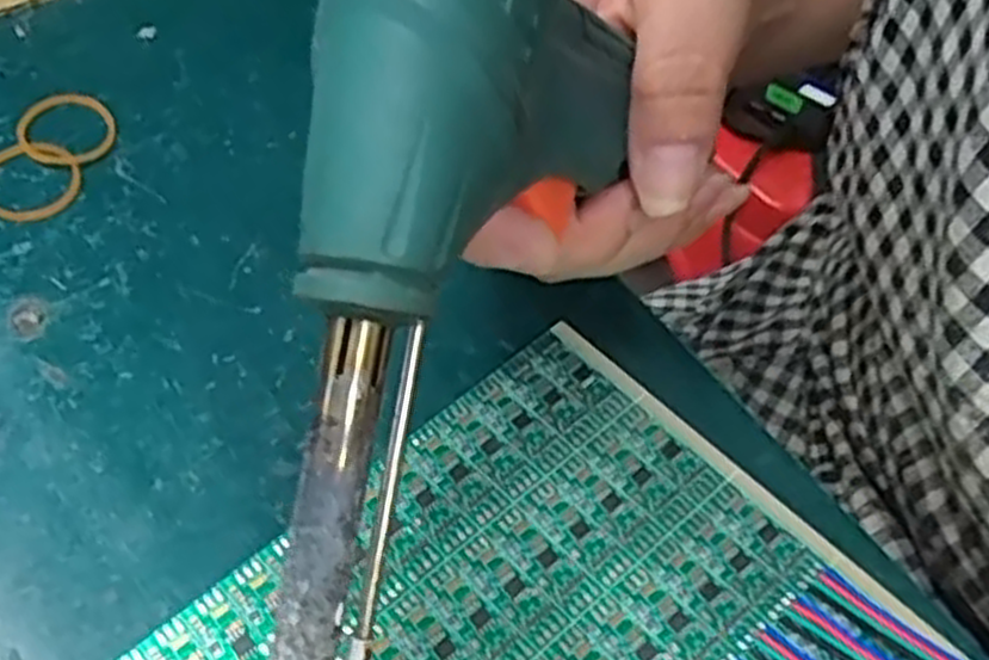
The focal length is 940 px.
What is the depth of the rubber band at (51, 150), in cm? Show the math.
Endpoints: (15, 130), (117, 129)
Physical size ~ 3.3 cm
Apparent size = sqrt((117 - 15)**2 + (130 - 129)**2) = 102 px
Distance from the camera = focal length * physical size / apparent size = 940 * 3.3 / 102 = 30.4 cm
